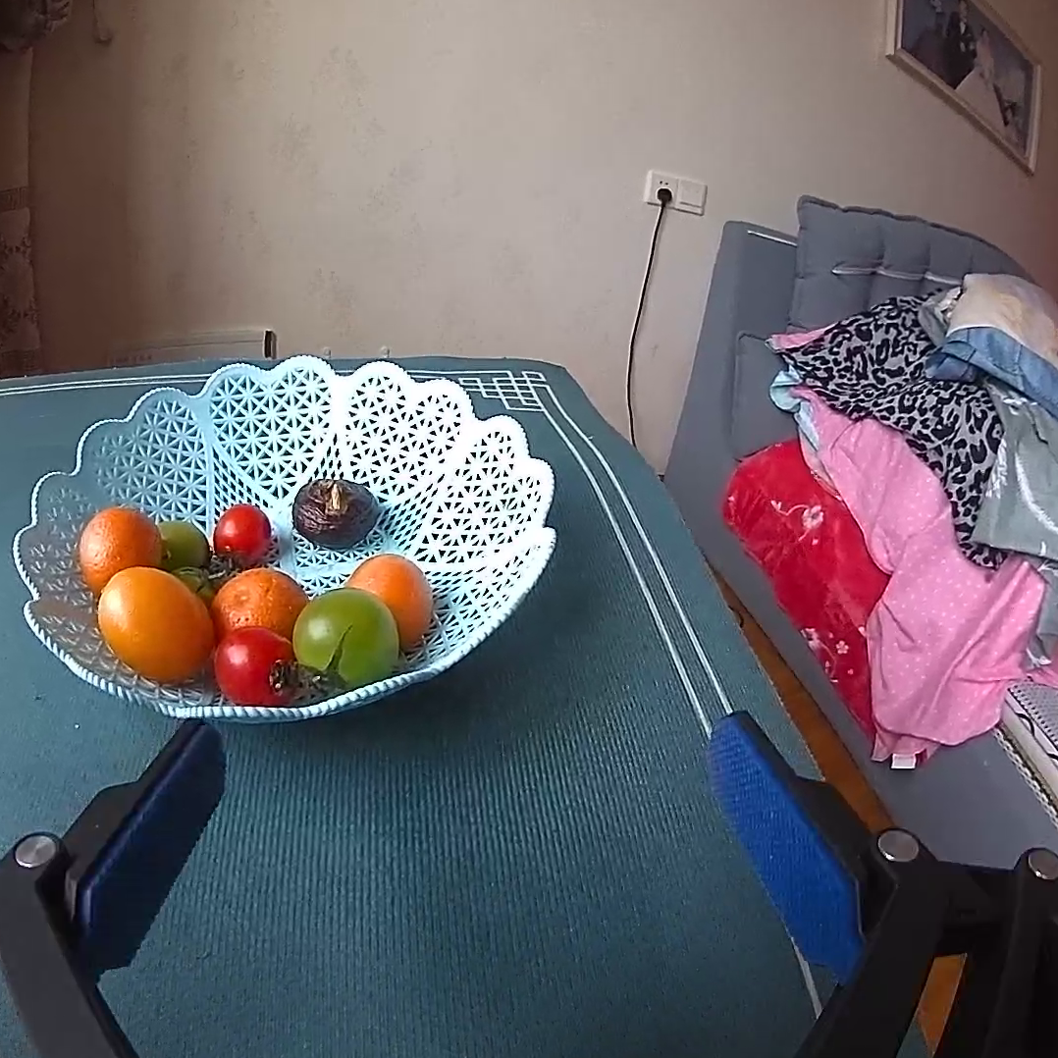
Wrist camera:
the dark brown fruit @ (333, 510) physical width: 0.04 m
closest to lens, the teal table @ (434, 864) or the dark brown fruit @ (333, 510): The teal table
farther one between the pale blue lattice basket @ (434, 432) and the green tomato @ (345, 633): The pale blue lattice basket
